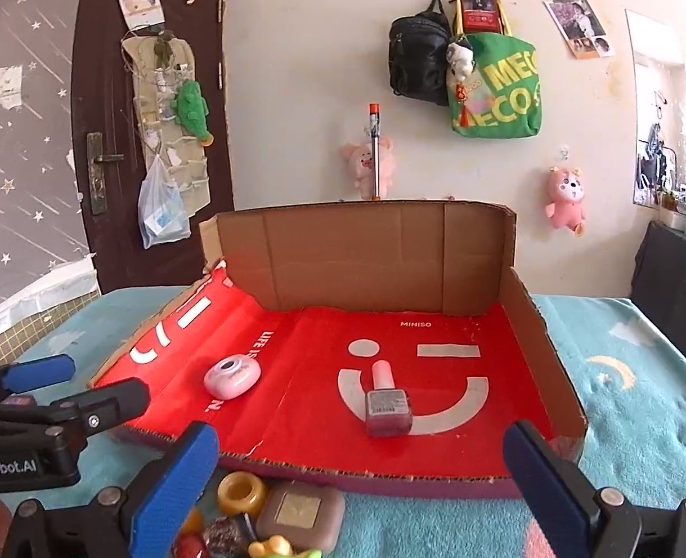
Q1. Who is nearer to the camera, point x=613, y=485 or point x=286, y=312?
A1. point x=613, y=485

Q2. Is it point x=319, y=210 or point x=472, y=346 that's closer to the camera?
A2. point x=472, y=346

Q3. Depth estimate for point x=303, y=112, please. [centimetres] Just the number.
A3. 132.1

